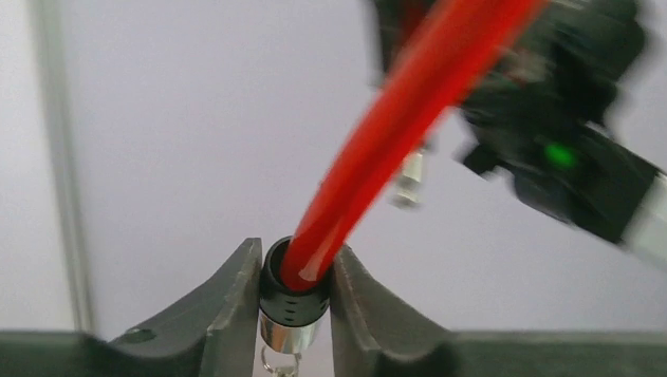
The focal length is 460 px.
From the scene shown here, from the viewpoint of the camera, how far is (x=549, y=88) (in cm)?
26.9

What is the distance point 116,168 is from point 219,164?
20.4 cm

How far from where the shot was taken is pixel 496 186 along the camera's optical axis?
65.9cm

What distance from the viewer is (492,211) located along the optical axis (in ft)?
2.190

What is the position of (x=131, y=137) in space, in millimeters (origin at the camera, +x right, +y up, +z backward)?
(-354, 89, -770)

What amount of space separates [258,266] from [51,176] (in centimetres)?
78.2

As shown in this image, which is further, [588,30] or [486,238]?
[486,238]

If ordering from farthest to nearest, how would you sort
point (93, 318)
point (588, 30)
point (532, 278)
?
point (93, 318) > point (532, 278) > point (588, 30)

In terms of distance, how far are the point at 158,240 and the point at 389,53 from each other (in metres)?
0.715

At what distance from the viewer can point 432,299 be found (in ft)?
2.356

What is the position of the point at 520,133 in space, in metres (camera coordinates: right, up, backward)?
(0.115, 0.034, -0.288)

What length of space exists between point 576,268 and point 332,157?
381mm

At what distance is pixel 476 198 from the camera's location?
0.669 meters

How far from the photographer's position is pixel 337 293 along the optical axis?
106 mm

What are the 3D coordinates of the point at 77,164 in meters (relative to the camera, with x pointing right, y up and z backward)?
(-0.470, 0.045, -0.798)

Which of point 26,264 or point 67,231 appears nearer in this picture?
point 26,264

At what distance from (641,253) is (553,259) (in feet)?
1.208

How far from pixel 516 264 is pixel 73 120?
77.5cm

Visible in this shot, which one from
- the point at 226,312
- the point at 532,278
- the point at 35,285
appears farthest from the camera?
the point at 35,285

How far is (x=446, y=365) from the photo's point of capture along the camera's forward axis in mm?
39

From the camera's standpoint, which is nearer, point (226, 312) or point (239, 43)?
point (226, 312)

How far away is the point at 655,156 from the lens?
609 millimetres

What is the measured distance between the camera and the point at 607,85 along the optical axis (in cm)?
27.8
